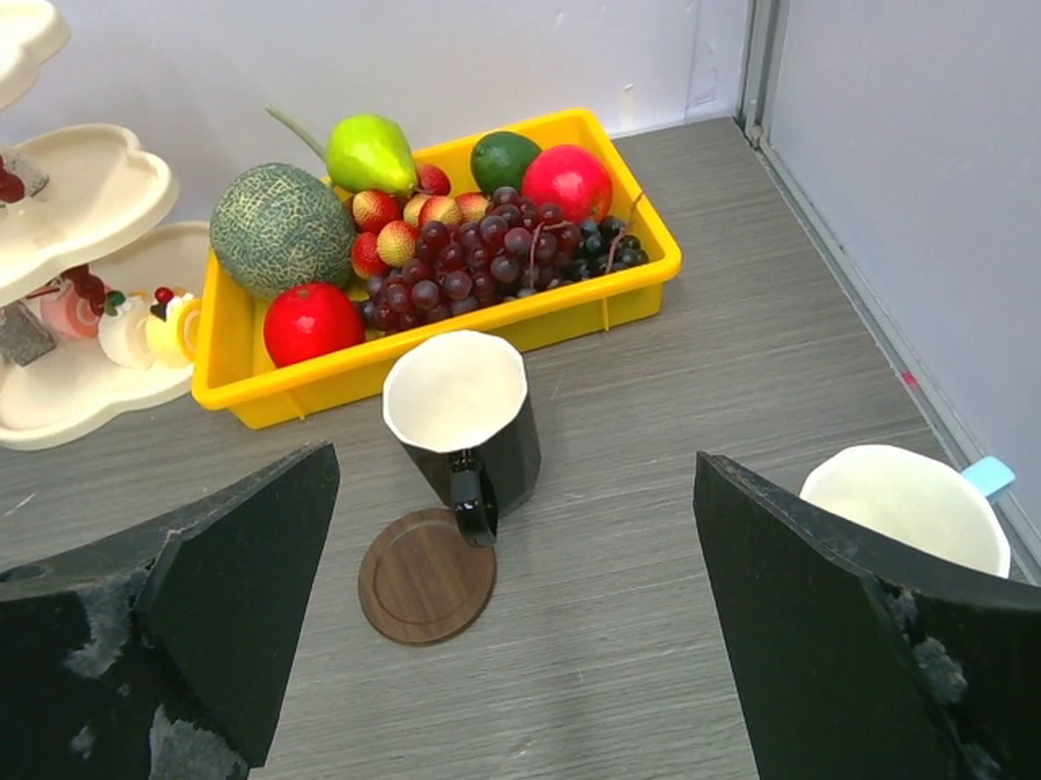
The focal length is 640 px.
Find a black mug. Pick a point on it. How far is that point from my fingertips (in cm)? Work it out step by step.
Where the fingertips would meet: at (510, 466), depth ≈ 14.9 cm
Black mug: at (457, 405), depth ≈ 37.0 cm
Ahead = object depth - fingertip depth = 37.0 - 14.9 = 22.1 cm
Right of the fingertips ≈ -3.5 cm
Down from the fingertips ≈ -0.9 cm
Straight-line distance = √(ahead² + right² + down²) = √(22.1² + (-3.5)² + (-0.9)²) = 22.4 cm
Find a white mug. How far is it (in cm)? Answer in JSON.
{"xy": [901, 494], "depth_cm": 29.6}
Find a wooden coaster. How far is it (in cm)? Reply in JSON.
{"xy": [425, 584], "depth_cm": 40.0}
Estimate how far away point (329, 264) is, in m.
0.524
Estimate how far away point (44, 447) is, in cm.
52.8
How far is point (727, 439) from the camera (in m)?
0.438
